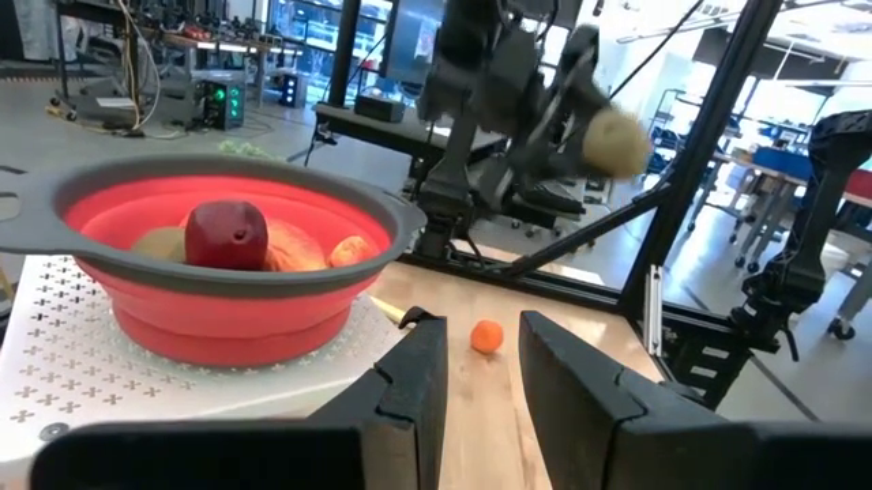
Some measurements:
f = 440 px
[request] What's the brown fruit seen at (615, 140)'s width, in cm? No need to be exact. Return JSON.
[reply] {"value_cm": 6}
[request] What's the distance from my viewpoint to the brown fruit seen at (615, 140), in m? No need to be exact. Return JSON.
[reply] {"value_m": 0.37}
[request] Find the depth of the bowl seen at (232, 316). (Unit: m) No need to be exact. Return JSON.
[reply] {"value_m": 0.21}
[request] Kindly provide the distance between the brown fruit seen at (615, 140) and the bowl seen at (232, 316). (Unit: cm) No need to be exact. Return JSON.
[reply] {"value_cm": 32}
